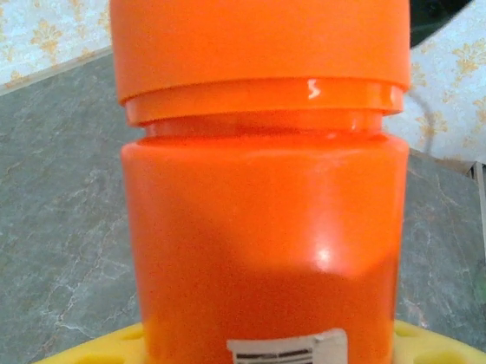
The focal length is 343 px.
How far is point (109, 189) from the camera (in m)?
0.400
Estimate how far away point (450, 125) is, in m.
0.608
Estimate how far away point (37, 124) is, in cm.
45.7
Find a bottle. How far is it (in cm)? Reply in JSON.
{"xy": [265, 243], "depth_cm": 4.8}
